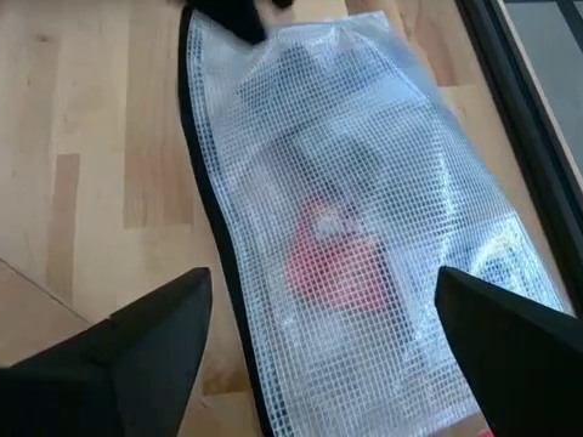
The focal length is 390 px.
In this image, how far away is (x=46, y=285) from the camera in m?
0.228

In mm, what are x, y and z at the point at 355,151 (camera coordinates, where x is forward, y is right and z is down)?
(239, 39, -41)

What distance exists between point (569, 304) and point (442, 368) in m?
0.101

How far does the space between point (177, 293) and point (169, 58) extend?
25.9 cm

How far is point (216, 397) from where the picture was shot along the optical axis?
0.210 meters

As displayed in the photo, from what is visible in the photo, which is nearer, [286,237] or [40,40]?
[286,237]

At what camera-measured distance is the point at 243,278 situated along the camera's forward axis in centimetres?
22.1

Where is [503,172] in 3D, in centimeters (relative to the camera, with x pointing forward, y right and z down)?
(27.6, 15.0, -3.2)

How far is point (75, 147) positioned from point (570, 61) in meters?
1.672

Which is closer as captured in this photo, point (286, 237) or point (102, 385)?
point (102, 385)

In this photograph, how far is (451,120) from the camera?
0.270 metres

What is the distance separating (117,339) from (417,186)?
7.96 inches

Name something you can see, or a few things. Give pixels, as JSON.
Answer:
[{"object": "clear plastic bag", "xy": [375, 231]}]

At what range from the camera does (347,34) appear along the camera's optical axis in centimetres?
28.1

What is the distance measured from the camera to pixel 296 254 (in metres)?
0.221

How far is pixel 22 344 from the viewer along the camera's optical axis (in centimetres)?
12.3

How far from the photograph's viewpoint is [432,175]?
0.779 ft
